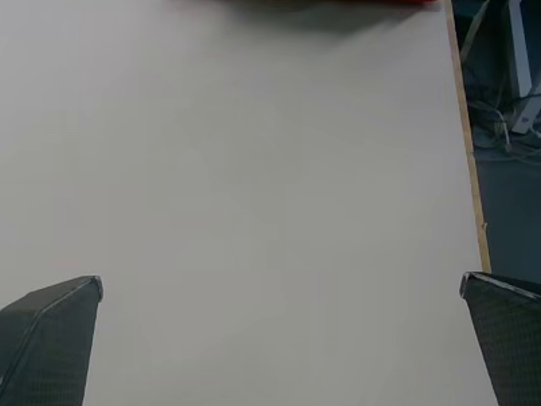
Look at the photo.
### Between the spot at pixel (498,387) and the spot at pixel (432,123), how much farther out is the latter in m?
0.225 metres

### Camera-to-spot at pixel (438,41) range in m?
0.377 metres

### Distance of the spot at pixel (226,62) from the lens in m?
0.336 metres

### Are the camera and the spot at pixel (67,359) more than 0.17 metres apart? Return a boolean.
false

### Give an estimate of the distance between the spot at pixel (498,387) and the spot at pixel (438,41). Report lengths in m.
0.327 metres

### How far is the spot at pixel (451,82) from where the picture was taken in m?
0.345 metres

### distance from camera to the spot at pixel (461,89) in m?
0.342 metres

